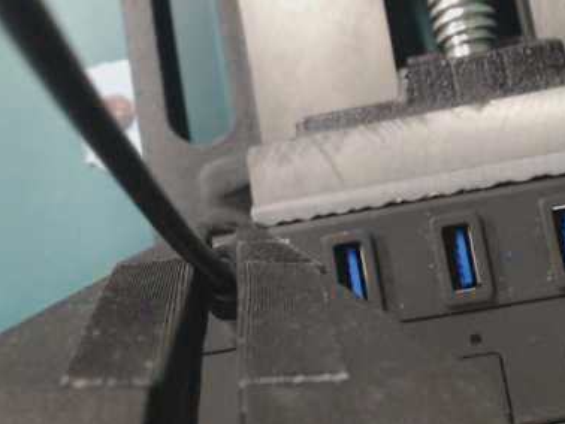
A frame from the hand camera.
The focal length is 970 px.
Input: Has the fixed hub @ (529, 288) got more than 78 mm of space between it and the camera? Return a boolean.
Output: true
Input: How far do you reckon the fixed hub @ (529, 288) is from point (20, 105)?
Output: 146 mm or so.
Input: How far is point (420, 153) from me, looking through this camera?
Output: It's roughly 190 mm from the lens.
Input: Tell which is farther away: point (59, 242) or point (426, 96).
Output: Point (59, 242) is more distant.
